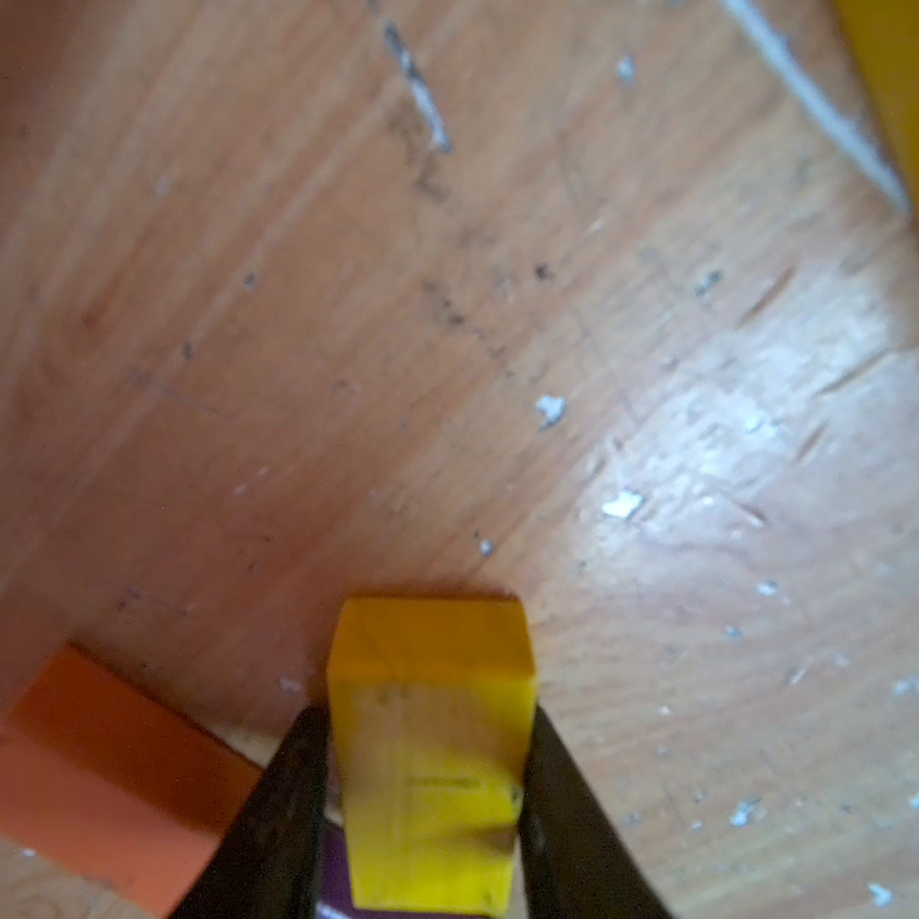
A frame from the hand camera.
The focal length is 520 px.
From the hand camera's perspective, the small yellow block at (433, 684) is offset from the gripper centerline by 1 in up.
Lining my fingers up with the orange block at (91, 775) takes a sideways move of 2 in left.
